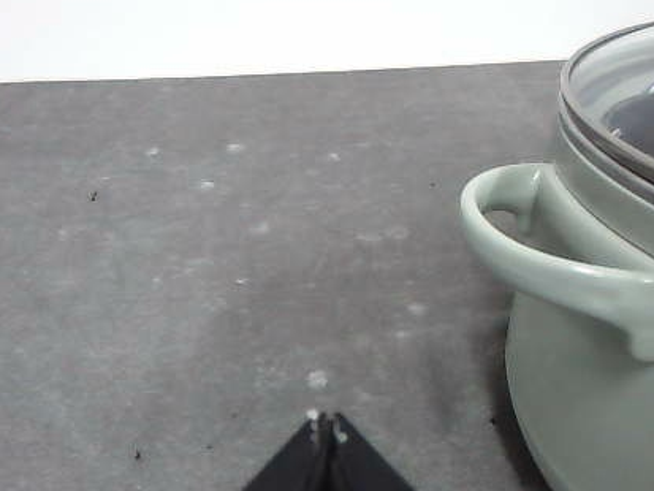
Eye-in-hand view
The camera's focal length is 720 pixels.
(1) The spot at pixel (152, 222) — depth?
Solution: 18.4 inches.
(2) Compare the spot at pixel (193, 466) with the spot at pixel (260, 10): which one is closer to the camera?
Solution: The spot at pixel (193, 466).
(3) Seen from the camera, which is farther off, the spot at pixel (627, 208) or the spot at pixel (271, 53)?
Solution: The spot at pixel (271, 53).
